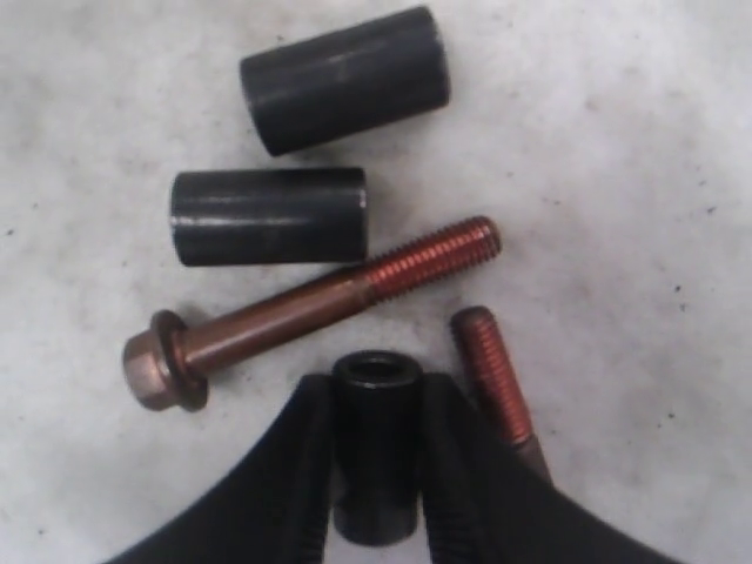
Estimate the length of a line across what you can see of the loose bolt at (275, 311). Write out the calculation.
Real size ≈ 6.1 cm
Edges: (130, 386), (424, 236)
Size in the image = √((424 − 130)² + (386 − 236)²) = 330 px
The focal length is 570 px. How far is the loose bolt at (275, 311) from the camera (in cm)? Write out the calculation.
Distance = focal length × real size ÷ size in the image = 570 × 6.1 ÷ 330 = 10.5 cm
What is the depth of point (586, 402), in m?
0.126
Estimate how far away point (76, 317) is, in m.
0.117
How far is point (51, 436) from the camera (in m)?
0.121
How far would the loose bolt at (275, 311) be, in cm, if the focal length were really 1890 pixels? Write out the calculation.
Distance = focal length × real size ÷ size in the image = 1890 × 6.1 ÷ 330 = 34.9 cm
